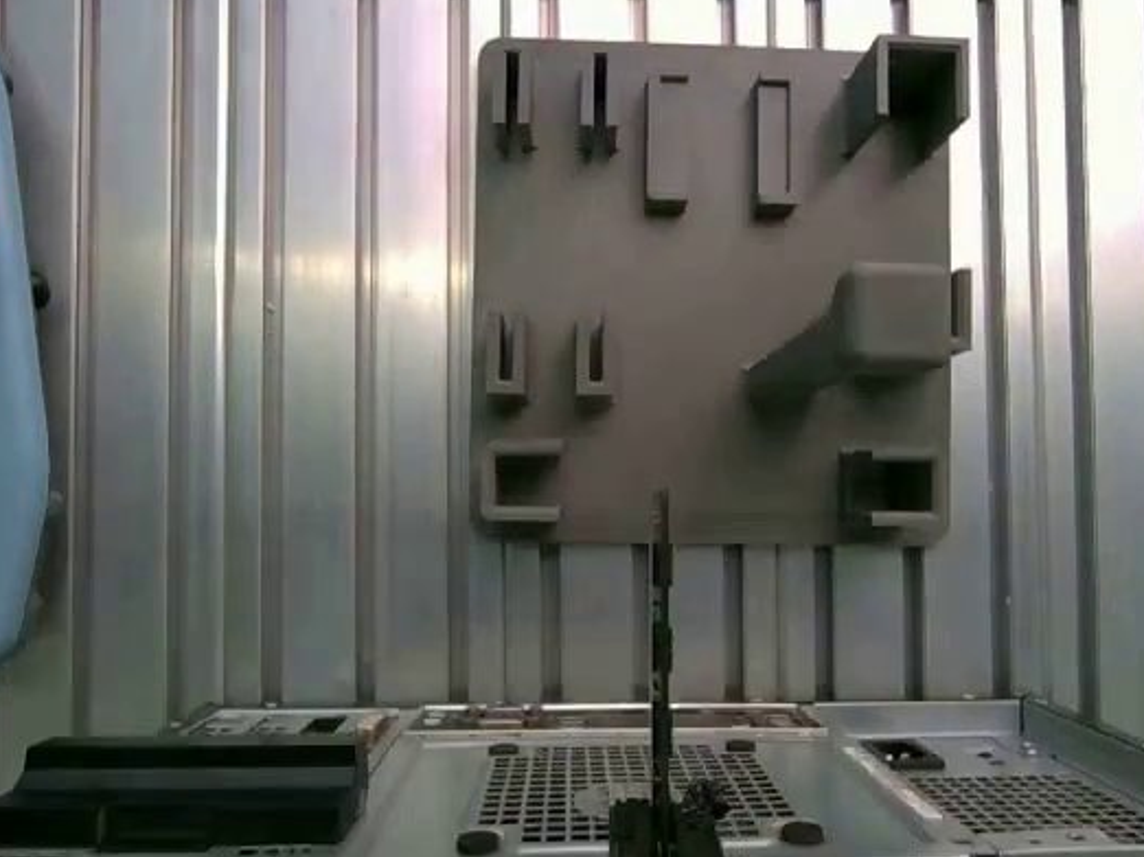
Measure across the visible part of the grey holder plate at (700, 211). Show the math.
Physical size: about 21.4 cm
Opposite edges: (719, 543), (723, 50)
Apparent size = sqrt((723 - 719)^2 + (543 - 50)^2) = 493 px
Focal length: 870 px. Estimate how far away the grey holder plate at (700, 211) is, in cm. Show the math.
Depth = focal length * physical size / apparent size = 870 * 21.4 / 493 = 37.8 cm
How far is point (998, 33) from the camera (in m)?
0.389
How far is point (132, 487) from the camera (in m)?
0.366
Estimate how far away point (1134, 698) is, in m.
0.382
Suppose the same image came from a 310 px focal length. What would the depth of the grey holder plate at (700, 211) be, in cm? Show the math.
Depth = focal length * physical size / apparent size = 310 * 21.4 / 493 = 13.5 cm
